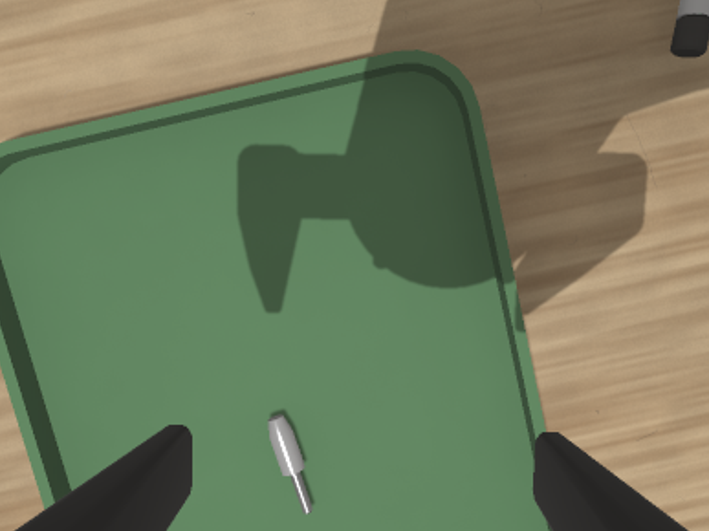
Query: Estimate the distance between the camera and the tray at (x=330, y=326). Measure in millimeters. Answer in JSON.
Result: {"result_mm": 245}
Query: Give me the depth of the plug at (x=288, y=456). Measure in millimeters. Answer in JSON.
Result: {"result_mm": 239}
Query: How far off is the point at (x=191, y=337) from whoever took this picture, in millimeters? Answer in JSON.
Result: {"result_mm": 246}
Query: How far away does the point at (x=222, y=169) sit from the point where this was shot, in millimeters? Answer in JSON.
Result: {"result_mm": 242}
